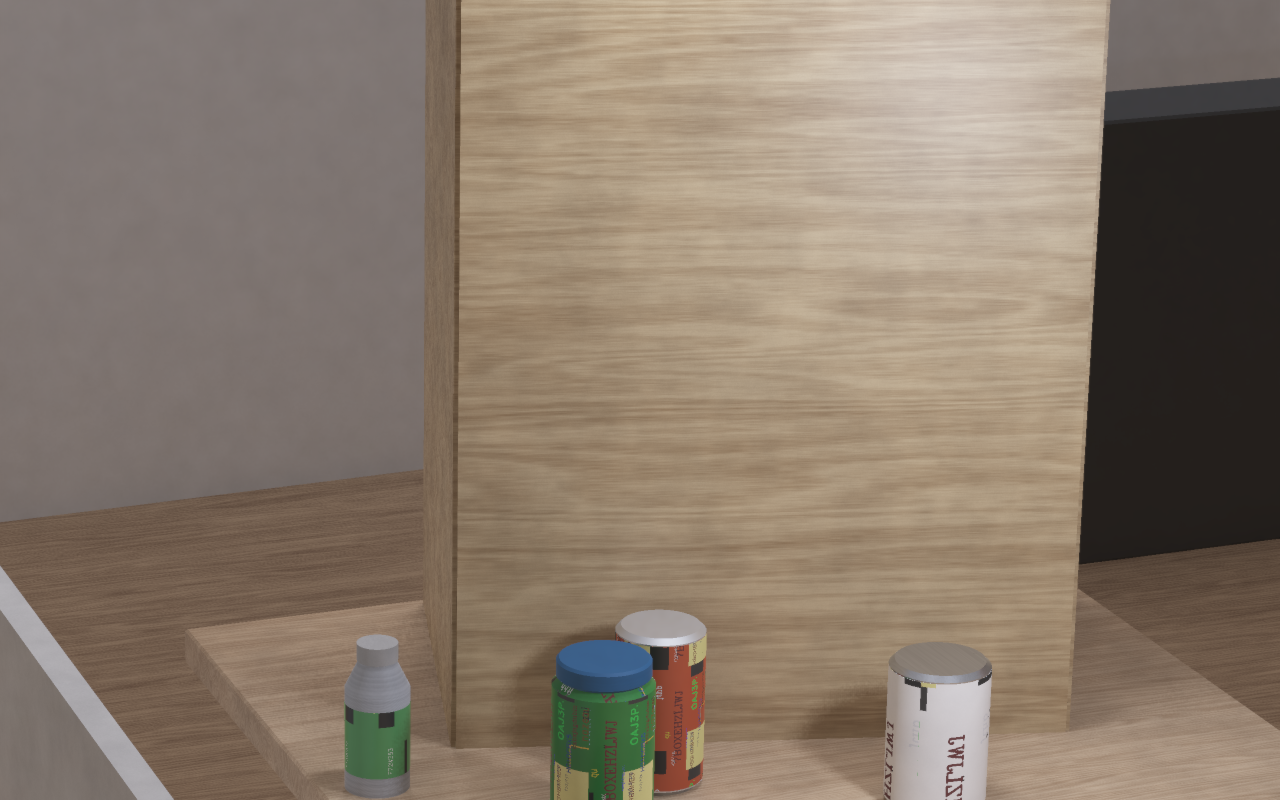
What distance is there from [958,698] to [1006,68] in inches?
17.75

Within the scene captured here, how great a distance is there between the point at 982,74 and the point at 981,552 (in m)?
0.365

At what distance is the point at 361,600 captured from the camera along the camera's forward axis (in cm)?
534.0

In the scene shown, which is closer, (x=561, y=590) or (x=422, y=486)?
(x=561, y=590)

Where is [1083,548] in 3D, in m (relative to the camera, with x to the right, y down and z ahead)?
(0.592, 0.198, 5.512)

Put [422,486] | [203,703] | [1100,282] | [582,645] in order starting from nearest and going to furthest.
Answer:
1. [582,645]
2. [203,703]
3. [1100,282]
4. [422,486]

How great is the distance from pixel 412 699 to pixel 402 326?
8.632ft

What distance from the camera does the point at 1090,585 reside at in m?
5.447

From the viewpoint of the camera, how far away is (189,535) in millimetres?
5560

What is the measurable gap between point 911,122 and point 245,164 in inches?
107.73

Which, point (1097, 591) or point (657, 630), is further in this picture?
point (1097, 591)

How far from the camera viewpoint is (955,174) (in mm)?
2972

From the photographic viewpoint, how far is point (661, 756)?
297.6cm

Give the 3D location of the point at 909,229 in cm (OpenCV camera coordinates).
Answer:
(19.5, -12.3, 298.1)

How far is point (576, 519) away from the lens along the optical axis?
3020mm

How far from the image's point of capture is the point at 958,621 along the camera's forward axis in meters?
3.081

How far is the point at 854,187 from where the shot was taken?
2.967m
